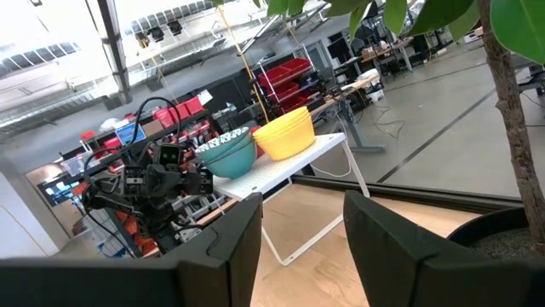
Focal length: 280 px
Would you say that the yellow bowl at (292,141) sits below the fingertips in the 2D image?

No.

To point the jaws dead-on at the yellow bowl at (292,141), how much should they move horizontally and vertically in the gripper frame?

Right by 0.9 in, then down by 3.8 in.

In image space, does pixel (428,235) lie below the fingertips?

Yes.

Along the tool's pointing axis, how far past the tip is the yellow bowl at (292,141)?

15.0 in.

